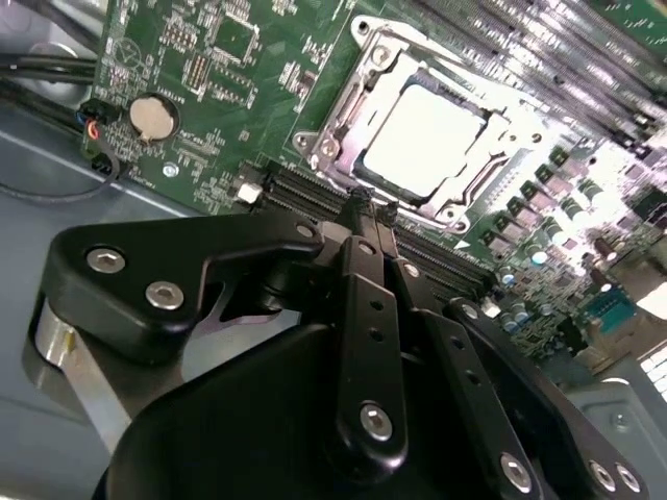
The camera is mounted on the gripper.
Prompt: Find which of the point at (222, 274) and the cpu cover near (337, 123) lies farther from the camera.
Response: The farther one is the cpu cover near (337, 123).

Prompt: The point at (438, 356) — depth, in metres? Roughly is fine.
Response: It's 0.09 m away.

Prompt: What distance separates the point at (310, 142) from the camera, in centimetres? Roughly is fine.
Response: Roughly 20 cm.

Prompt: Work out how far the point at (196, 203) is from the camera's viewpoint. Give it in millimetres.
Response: Close to 220 mm.

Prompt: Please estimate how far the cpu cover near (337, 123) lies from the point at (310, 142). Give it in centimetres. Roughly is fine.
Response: I'd say 2 cm.

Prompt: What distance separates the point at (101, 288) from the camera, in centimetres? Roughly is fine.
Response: That's 7 cm.

